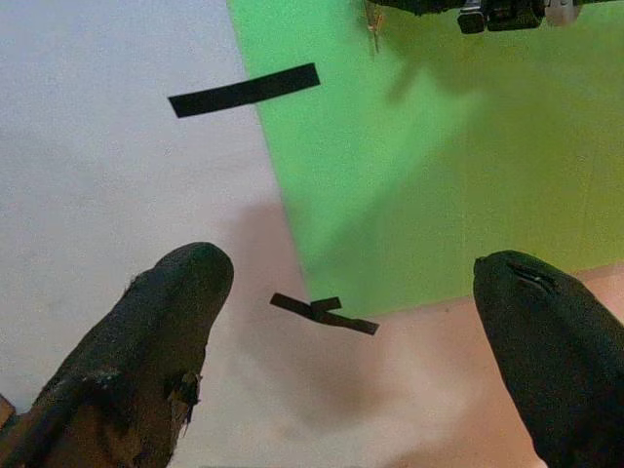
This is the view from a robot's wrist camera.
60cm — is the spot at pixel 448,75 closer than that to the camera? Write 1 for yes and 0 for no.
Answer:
1
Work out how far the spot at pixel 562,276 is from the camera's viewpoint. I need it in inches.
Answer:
approximately 3.1in
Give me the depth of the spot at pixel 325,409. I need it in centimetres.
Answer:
approximately 50.8cm
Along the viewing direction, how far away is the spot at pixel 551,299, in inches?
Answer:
approximately 2.9in
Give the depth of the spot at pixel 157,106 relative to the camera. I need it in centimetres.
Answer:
approximately 30.3cm
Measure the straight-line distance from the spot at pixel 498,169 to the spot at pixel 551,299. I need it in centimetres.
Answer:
approximately 31.6cm
